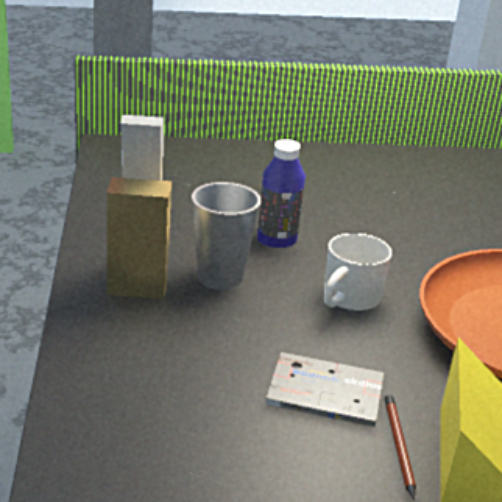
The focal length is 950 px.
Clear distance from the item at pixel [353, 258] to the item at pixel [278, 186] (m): 0.09 m
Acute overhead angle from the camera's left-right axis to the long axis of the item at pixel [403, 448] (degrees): 88°
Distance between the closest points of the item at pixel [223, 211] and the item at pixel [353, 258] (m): 0.09 m
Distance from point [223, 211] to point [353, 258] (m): 0.17 m
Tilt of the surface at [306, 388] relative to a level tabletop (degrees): 0°
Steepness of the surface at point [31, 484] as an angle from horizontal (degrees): 0°
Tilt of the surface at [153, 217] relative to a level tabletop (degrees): 90°
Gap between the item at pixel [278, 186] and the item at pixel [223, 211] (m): 0.07 m
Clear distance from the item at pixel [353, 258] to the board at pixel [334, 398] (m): 0.09 m
